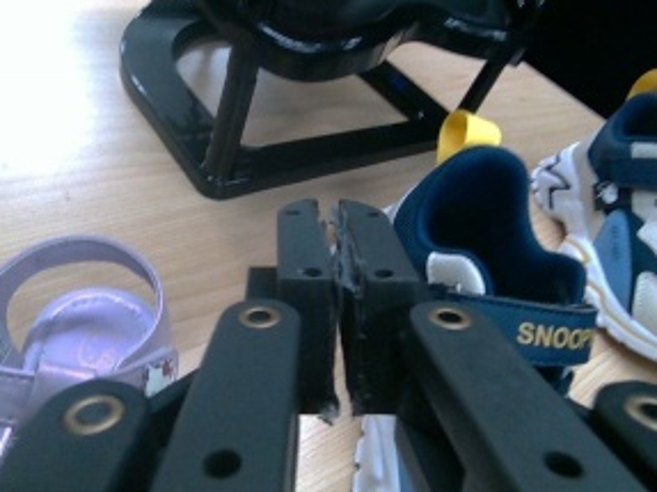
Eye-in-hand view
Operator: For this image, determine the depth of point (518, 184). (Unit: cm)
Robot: Roughly 23.3 centimetres from the viewpoint.
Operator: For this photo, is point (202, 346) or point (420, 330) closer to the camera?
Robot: Point (420, 330) is the nearer one.
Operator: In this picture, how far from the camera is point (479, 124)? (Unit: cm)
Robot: I'd say 23.9 centimetres.
